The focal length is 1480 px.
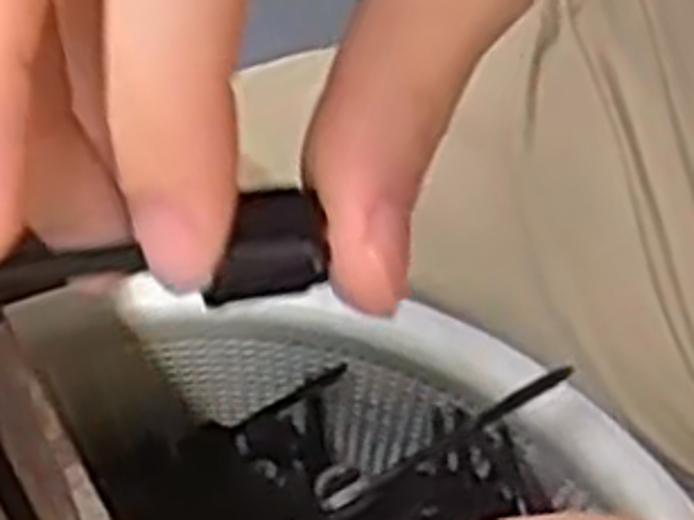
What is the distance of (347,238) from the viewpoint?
0.183 metres

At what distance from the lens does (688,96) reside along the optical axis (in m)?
0.454

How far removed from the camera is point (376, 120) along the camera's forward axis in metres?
0.189

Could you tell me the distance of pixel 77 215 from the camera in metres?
0.192
